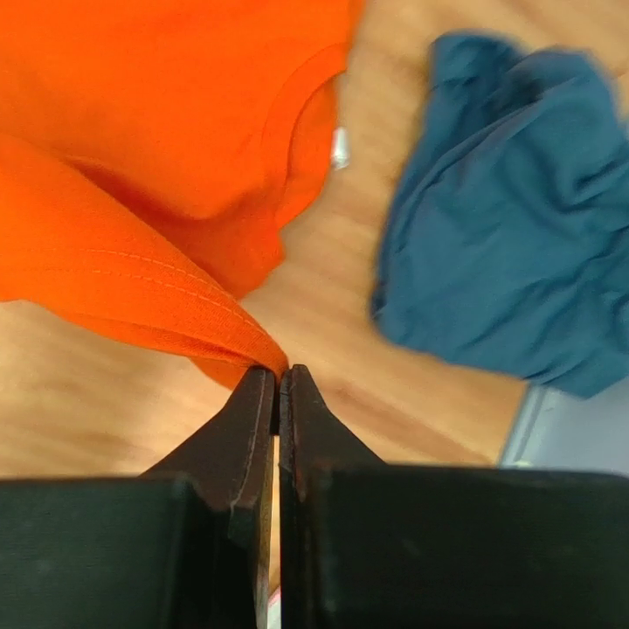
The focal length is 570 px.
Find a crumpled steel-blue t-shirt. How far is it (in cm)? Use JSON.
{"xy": [537, 250], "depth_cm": 42.4}
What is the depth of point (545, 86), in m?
0.347
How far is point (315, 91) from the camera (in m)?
0.389
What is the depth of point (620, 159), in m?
0.390
